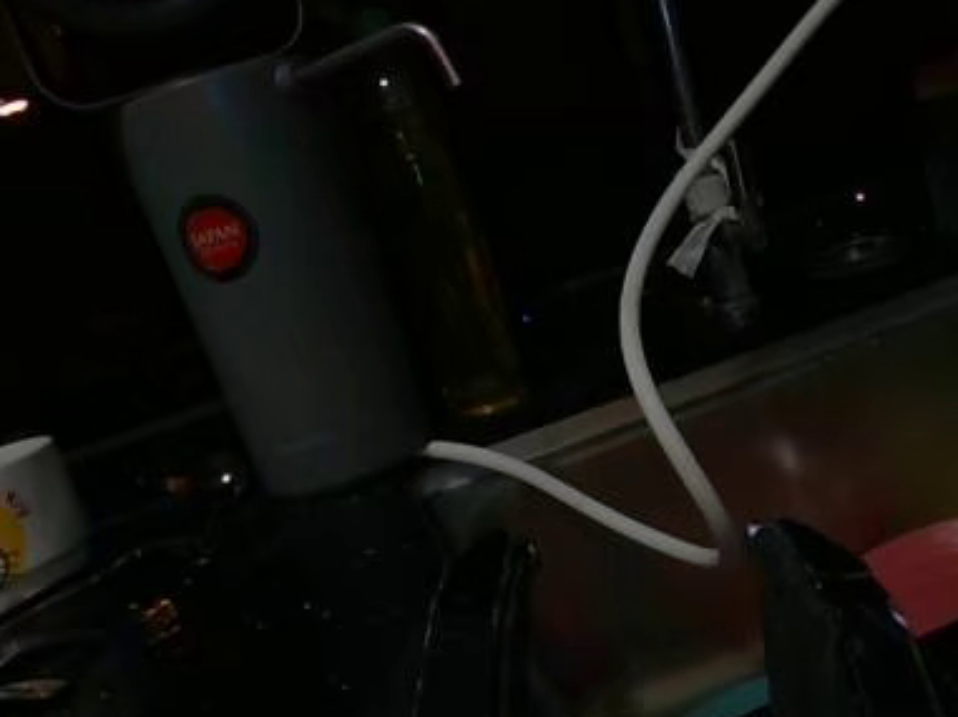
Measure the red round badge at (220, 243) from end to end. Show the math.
True size ≈ 4.2 cm
Endpoints: (220, 202), (220, 277)
Size in pixels = 277 − 202 = 75 px
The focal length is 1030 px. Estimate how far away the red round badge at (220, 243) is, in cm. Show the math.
Depth = focal length × true size ÷ size in pixels = 1030 × 4.2 ÷ 75 = 57.7 cm
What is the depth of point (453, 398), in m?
0.700
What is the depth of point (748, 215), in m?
0.693
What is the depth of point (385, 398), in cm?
62.9
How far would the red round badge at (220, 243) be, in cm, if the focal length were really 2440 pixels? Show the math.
Depth = focal length × true size ÷ size in pixels = 2440 × 4.2 ÷ 75 = 136.6 cm
